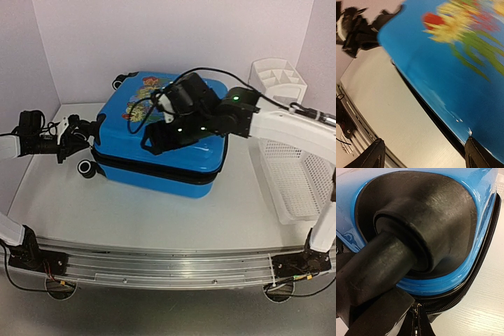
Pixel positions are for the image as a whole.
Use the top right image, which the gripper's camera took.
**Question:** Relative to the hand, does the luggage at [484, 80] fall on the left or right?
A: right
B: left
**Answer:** A

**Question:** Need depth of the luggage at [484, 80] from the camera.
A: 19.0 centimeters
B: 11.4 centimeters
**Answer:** B

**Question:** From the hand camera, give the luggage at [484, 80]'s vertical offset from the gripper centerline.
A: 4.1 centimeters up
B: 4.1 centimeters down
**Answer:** A

